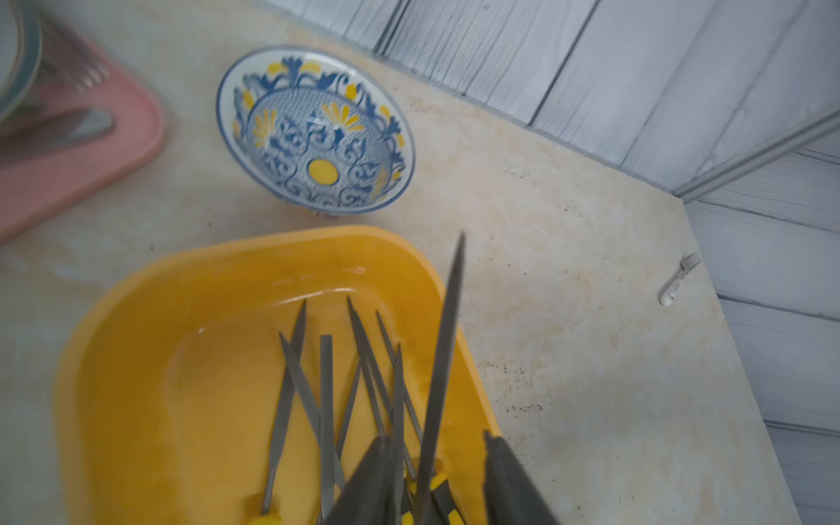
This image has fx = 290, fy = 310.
Prompt: What is the current distance between the fingertips and the pink tray at (82, 150)? Roughly is fine.
Response: 24 centimetres.

Prompt: gripper to the bowl at (316, 131) move?? left right up down fwd back
Roughly is fine.
Response: Left: 9 centimetres; up: 8 centimetres; forward: 19 centimetres.

Prompt: Is the gripper lined up with the files at (291, 386) to within 4 centimetres?
Response: No.

Prompt: Should the hand be moved left or right to match up with the storage box at (228, 272)?
Response: Left.

Prompt: Forward gap along the gripper's pointing direction between gripper tips and the files at (291, 386)? Roughly is fine.
Response: 7 centimetres.

